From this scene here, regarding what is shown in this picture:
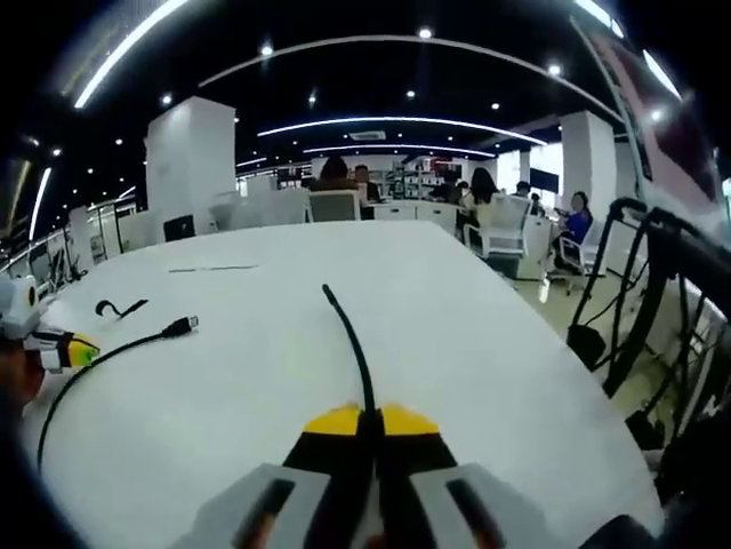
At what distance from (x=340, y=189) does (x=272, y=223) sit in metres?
0.96

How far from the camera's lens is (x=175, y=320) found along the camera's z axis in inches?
9.59

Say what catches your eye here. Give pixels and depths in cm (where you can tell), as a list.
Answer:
- cable (355, 344)
- black stand (651, 297)
- plug (181, 327): 21.8 cm

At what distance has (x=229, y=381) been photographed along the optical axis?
160mm

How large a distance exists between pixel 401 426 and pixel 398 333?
0.459 ft

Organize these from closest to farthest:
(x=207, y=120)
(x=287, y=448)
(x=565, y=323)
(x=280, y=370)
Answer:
1. (x=287, y=448)
2. (x=280, y=370)
3. (x=565, y=323)
4. (x=207, y=120)

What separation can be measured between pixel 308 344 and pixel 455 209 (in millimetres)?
2377

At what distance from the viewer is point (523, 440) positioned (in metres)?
0.10

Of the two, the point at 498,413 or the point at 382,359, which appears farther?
the point at 382,359

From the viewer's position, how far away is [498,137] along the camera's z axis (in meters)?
4.48

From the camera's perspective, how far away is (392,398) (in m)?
0.15

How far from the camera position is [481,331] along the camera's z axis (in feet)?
0.72

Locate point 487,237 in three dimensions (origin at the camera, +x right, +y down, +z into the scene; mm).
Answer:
(1042, -461, 1894)

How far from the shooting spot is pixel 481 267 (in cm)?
40.6

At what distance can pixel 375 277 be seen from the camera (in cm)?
36.6

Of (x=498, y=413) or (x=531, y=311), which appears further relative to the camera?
(x=531, y=311)

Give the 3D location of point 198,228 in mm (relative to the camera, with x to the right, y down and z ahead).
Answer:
(-2115, -765, 2363)

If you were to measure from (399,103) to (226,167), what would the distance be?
3360 mm
